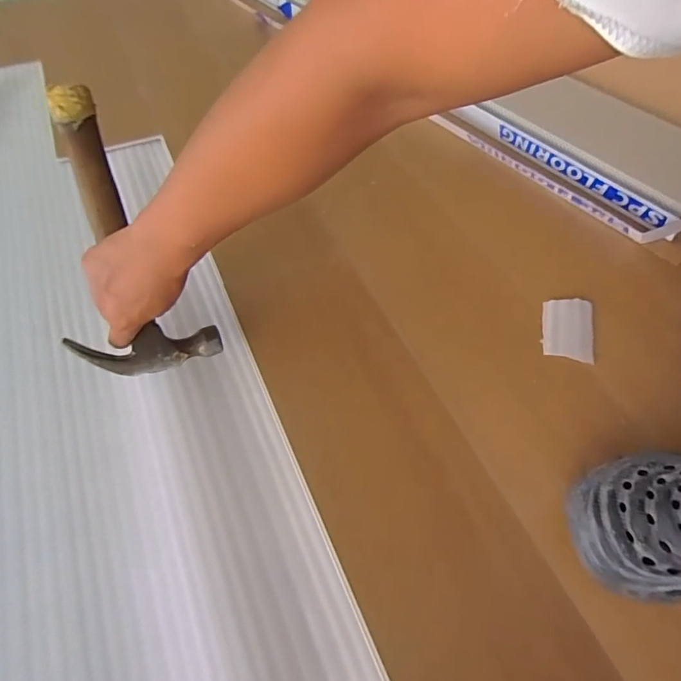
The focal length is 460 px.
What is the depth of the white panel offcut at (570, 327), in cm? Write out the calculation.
Opposite edges: (576, 298), (577, 361)
Physical size across the line of sight: about 8.0 cm
Apparent size = sqrt((577 - 576)^2 + (361 - 298)^2) = 63 px
Depth = focal length * physical size / apparent size = 460 * 8.0 / 63 = 58.4 cm
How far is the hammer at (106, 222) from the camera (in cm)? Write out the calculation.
Opposite edges: (48, 86), (195, 357)
Physical size across the line of sight: about 30.3 cm
Apparent size = sqrt((195 - 48)^2 + (357 - 86)^2) = 308 px
Depth = focal length * physical size / apparent size = 460 * 30.3 / 308 = 45.3 cm
